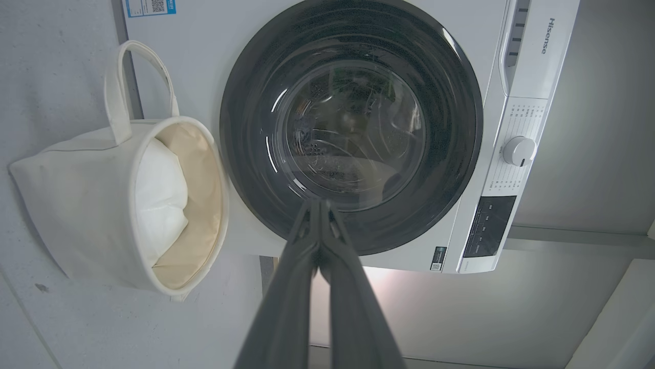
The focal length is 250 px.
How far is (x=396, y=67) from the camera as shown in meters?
0.431

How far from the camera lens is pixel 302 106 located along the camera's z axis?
46.4 cm

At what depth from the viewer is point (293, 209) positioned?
0.502 meters

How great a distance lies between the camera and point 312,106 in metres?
0.462
